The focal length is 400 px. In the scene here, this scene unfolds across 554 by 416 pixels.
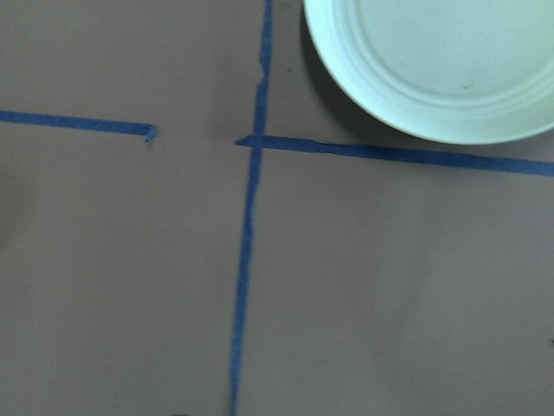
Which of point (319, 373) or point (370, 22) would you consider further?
point (319, 373)

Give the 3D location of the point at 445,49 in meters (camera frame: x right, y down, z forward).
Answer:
(0.122, -0.114, 0.291)

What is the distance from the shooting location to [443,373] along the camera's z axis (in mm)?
309

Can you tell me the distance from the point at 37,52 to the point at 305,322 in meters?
0.338

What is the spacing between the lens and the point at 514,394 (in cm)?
30.1

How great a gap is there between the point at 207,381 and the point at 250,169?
187 millimetres

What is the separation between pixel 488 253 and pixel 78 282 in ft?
1.142

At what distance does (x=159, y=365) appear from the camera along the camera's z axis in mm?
354

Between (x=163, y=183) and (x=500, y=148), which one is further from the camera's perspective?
(x=163, y=183)

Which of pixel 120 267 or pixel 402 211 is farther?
pixel 120 267

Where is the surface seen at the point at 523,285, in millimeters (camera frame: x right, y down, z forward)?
(182, 58, 296)

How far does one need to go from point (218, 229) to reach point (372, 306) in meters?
0.140

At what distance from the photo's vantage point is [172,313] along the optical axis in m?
0.349

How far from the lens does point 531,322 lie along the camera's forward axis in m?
0.296

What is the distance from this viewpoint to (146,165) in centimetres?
34.7

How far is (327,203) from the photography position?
319mm

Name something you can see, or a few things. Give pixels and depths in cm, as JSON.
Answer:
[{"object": "green plate", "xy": [450, 61], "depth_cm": 29.1}]

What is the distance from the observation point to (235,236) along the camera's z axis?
0.335 meters
